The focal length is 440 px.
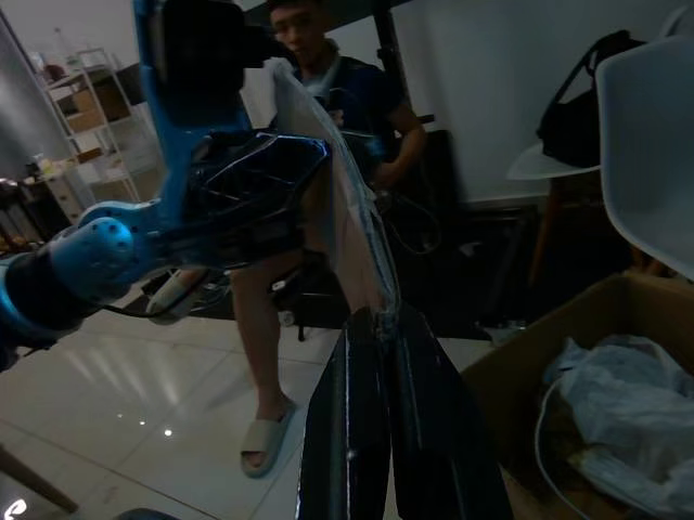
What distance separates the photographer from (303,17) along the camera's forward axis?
130.4cm

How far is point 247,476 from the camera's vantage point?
1.127m

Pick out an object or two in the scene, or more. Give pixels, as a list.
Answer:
- person (369, 106)

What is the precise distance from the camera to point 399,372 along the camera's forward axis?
0.077m

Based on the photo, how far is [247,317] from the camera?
45.99 inches

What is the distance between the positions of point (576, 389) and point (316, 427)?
51.7cm

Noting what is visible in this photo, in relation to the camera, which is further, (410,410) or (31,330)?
(31,330)

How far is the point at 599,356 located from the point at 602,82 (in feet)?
2.218

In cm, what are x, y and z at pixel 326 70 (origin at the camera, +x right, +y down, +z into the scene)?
(-6.0, -54.9, 134.8)

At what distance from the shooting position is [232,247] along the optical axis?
22.5 cm

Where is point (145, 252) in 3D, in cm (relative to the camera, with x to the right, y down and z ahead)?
(-11.9, 0.1, 26.1)

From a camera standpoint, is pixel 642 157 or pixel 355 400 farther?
pixel 642 157

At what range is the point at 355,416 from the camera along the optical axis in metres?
0.068

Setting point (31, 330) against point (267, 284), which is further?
point (267, 284)

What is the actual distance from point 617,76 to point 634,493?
2.740ft

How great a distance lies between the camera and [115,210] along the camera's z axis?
0.268m

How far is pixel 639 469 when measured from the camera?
44.8cm
